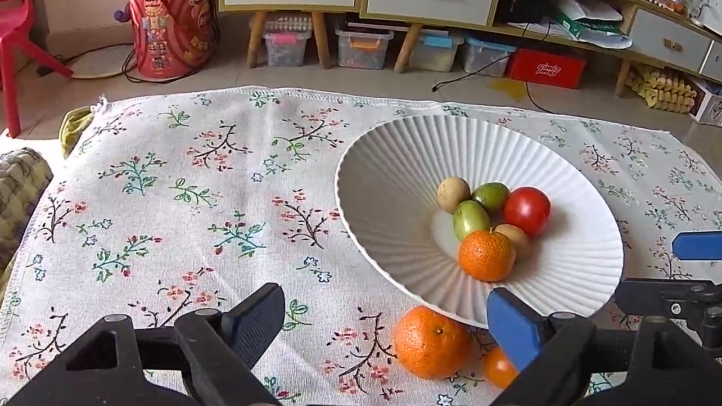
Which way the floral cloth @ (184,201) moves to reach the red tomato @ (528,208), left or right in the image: right.
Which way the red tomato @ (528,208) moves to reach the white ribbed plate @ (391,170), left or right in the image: left.
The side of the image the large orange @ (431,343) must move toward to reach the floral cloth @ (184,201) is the left.
